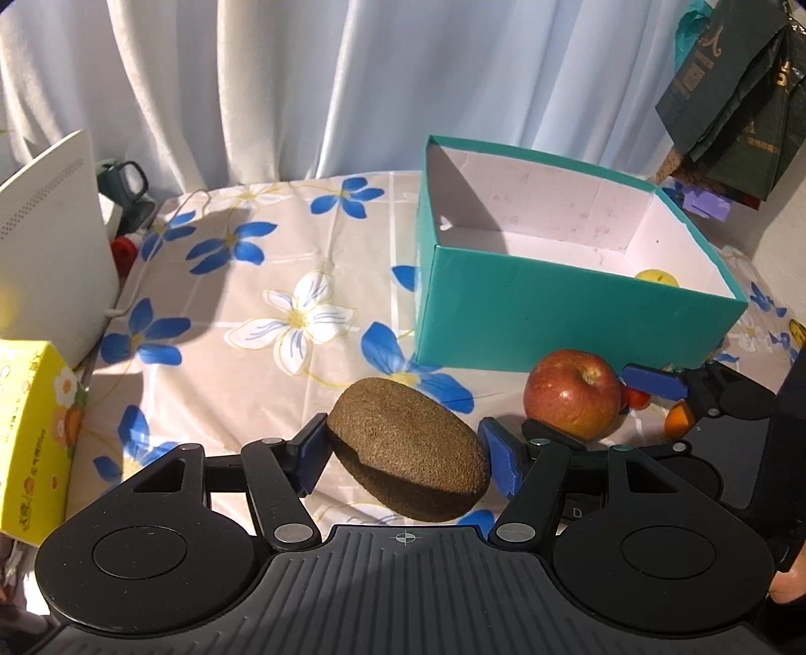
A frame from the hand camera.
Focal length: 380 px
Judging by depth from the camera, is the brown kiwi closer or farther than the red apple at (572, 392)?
Closer.

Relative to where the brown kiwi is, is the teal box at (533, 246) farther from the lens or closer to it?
Farther.

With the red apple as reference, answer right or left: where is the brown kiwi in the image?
Left.

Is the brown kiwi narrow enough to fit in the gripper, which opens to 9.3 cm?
Yes.

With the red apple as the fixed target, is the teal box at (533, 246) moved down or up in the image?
Down.

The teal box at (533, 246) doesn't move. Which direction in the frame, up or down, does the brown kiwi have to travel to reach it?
Up.

